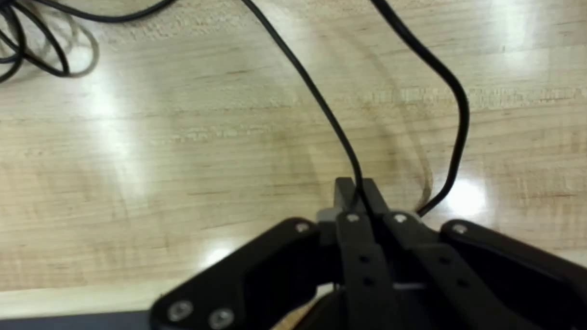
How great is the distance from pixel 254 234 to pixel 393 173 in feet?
0.28

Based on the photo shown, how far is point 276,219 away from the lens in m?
0.20

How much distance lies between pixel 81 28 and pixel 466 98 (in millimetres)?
200

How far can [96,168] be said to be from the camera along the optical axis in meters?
0.20

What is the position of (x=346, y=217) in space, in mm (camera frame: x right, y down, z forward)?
(19, 19, 126)

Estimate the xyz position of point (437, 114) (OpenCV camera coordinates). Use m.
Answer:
(0.075, -0.026, 0.185)

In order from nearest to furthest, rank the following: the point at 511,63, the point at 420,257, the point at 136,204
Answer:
the point at 420,257 → the point at 511,63 → the point at 136,204

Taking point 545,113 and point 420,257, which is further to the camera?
point 545,113

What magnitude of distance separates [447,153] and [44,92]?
218 mm

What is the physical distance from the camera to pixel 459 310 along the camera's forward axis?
0.08m

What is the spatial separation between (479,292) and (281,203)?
12.4 centimetres

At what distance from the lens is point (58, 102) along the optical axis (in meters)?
0.19

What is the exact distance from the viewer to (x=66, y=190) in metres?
0.20

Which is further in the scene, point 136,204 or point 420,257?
point 136,204

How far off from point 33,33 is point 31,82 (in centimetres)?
2.5

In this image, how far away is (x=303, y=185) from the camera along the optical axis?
0.635 ft

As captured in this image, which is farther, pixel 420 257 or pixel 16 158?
pixel 16 158

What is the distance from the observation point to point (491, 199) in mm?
192

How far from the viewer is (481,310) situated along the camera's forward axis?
0.08 meters

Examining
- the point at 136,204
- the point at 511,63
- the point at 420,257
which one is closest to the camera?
the point at 420,257

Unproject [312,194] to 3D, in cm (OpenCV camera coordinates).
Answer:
(1.0, 1.6, 19.5)

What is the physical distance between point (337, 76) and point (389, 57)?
28mm

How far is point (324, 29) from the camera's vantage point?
181 millimetres
